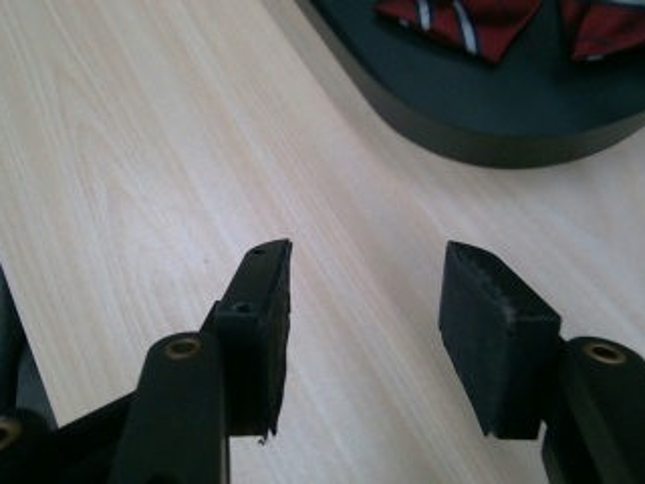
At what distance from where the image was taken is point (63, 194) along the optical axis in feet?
0.729

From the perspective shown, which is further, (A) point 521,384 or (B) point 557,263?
(B) point 557,263

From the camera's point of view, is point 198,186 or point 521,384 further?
point 198,186

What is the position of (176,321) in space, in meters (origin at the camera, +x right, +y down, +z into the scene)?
(-0.065, 0.035, 0.194)

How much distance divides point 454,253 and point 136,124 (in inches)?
7.48

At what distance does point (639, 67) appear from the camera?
0.175m

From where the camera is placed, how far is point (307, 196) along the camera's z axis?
19.5 cm

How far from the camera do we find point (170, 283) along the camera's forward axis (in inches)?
7.83

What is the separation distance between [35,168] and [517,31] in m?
0.244

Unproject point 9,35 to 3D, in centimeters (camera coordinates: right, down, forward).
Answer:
(-18.5, -12.2, 25.7)

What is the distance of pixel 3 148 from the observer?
23.8cm

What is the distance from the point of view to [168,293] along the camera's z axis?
198 millimetres

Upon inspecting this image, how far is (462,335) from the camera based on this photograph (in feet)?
0.283

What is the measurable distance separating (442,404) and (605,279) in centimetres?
7.7

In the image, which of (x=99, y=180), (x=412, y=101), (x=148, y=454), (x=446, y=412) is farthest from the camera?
(x=99, y=180)

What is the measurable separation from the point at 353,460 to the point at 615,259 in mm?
125

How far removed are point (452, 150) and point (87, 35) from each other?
0.211 meters

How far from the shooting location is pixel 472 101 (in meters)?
0.187

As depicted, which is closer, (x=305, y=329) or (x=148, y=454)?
(x=148, y=454)

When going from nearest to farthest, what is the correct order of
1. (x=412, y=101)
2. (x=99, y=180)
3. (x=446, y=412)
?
1. (x=446, y=412)
2. (x=412, y=101)
3. (x=99, y=180)

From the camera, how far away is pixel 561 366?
0.067m

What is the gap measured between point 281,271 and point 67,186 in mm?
184

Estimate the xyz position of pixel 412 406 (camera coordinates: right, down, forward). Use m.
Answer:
(0.034, 0.063, 0.166)
